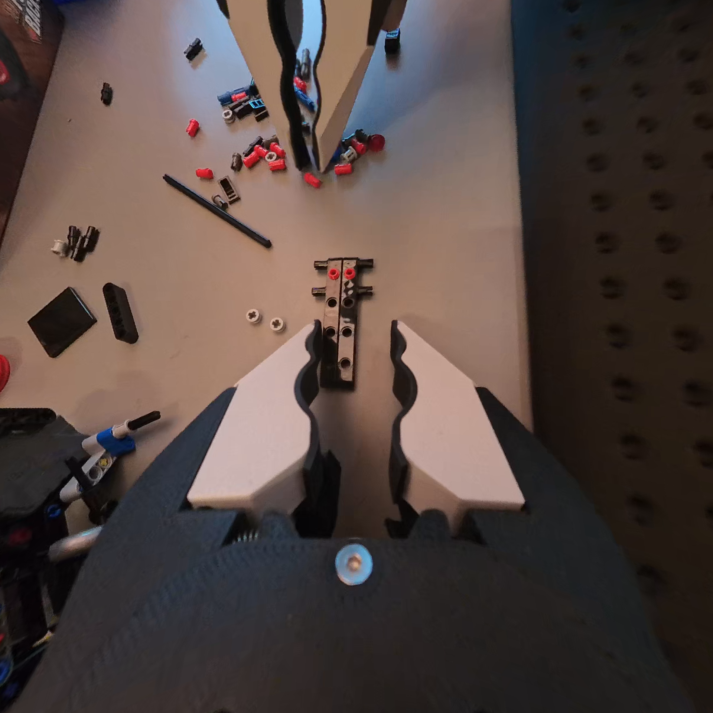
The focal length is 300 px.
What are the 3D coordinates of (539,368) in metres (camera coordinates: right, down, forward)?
(0.083, 0.006, 0.136)

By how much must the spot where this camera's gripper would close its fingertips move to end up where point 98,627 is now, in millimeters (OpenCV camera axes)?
(-39, 57, -106)

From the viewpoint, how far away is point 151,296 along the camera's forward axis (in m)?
0.179

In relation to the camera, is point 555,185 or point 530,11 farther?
point 530,11

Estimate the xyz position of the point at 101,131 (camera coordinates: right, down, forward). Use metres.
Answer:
(-0.187, -0.166, 0.220)

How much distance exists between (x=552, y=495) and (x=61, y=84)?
0.412 meters

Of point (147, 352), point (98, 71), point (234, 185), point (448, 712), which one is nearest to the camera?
point (448, 712)

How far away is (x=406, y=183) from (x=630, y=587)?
19.0 centimetres

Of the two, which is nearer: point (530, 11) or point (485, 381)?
point (485, 381)

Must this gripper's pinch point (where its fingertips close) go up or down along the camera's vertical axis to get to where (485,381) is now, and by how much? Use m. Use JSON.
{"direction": "down", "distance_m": 0.028}

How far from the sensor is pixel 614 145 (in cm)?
14.3

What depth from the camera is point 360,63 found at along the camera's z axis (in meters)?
0.134

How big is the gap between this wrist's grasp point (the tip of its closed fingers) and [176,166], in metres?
0.174

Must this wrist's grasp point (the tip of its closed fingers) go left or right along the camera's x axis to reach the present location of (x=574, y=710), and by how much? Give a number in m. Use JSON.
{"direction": "right", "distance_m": 0.026}

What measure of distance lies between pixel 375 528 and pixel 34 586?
0.431ft

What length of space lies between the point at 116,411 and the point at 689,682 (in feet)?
0.838

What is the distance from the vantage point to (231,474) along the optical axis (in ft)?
0.221

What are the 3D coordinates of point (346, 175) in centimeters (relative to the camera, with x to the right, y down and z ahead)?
(-0.6, -11.1, 18.4)

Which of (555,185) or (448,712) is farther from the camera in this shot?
(555,185)

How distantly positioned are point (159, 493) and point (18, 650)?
0.113 metres

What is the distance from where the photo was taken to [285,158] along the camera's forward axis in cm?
19.3

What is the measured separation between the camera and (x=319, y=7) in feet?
0.733

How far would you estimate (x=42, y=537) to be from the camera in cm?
12.0

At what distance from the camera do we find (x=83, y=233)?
7.81 inches

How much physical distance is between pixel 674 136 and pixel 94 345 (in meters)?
0.319

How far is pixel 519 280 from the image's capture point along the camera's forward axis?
0.153 meters

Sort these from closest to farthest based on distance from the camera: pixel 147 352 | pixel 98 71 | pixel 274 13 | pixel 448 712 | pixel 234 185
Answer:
pixel 448 712 → pixel 274 13 → pixel 147 352 → pixel 234 185 → pixel 98 71
